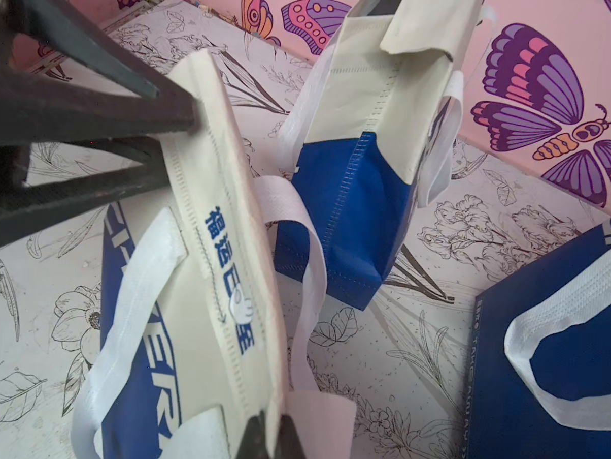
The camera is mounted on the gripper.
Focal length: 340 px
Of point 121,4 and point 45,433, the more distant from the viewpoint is point 121,4.
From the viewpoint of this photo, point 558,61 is 51.3 cm away.
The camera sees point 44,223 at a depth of 11.2 cm.
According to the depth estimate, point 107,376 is 14.5 cm from the camera.
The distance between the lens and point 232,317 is 11.1 cm.
